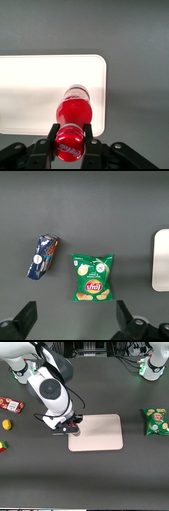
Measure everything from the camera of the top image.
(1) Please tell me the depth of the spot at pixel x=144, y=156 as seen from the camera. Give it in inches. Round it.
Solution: ~19 in
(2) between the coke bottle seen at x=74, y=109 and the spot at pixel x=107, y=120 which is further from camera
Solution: The spot at pixel x=107, y=120
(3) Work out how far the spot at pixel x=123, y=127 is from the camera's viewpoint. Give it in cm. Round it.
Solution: ~46 cm
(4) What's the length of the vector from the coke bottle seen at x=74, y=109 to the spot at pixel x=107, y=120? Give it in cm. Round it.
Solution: ~32 cm
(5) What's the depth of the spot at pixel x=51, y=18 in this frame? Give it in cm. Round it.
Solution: ~39 cm
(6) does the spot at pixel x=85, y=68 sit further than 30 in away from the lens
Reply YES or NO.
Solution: NO
